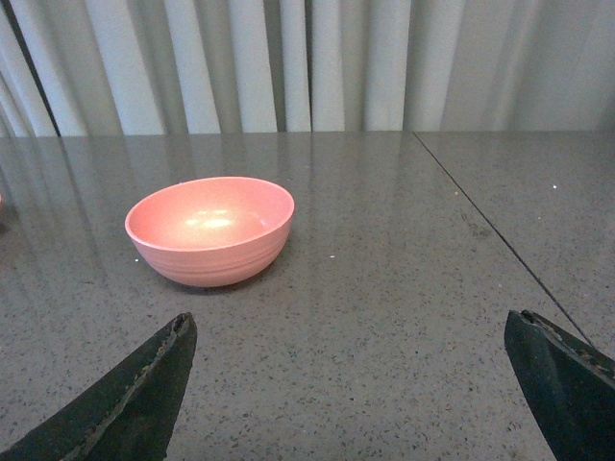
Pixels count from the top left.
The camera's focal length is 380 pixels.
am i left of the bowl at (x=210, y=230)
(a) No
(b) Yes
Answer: a
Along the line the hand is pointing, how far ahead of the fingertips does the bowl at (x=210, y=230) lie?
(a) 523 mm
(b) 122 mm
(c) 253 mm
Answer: c
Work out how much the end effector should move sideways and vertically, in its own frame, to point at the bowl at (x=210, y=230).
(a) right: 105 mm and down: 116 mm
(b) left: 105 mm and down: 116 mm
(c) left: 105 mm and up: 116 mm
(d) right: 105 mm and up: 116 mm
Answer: b
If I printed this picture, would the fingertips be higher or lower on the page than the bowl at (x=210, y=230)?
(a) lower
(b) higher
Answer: a
